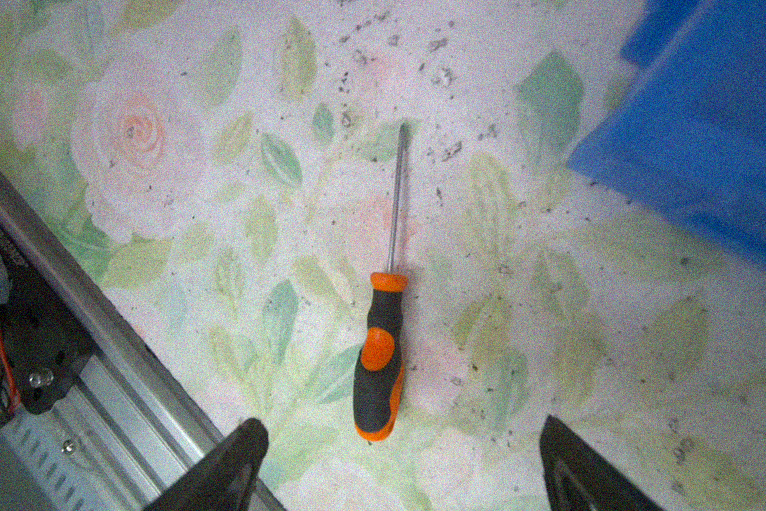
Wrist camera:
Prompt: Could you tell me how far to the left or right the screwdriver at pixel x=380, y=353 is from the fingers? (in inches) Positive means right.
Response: -0.4

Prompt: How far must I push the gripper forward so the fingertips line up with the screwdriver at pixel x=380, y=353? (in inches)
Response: 1.8

